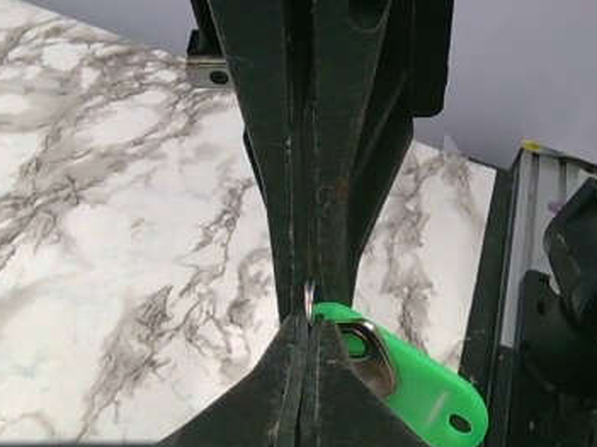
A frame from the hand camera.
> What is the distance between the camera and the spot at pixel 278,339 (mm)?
130
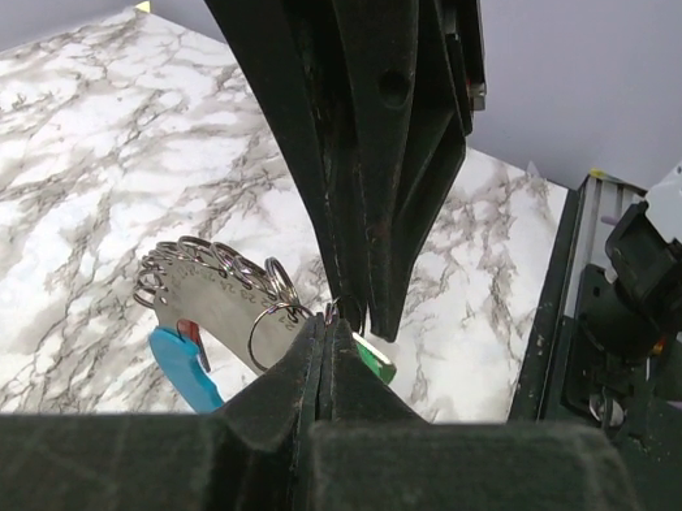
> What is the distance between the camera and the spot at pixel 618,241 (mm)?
422
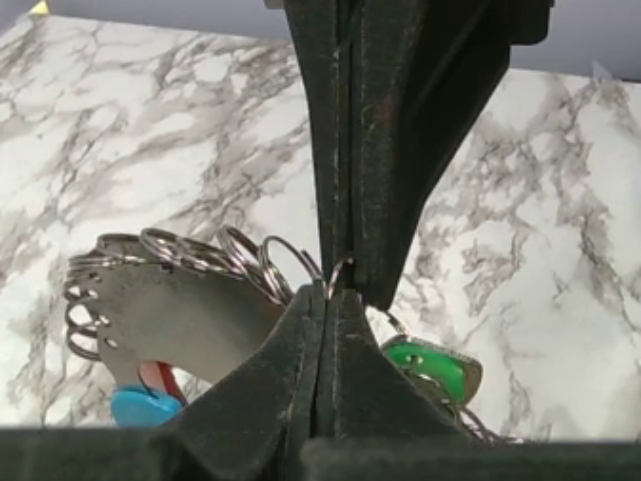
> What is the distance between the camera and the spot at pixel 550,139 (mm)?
640
